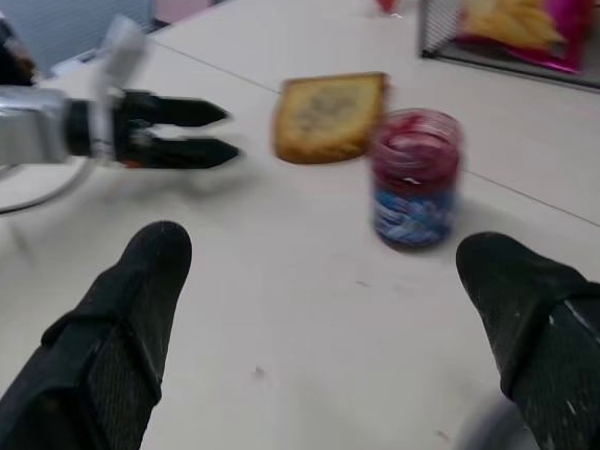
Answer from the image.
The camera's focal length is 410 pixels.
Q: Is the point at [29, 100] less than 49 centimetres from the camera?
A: Yes
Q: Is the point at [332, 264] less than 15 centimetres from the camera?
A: No
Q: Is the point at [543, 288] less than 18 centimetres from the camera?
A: Yes
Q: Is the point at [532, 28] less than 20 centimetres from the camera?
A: No
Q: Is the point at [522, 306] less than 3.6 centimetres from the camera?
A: No
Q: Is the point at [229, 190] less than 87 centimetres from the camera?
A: Yes
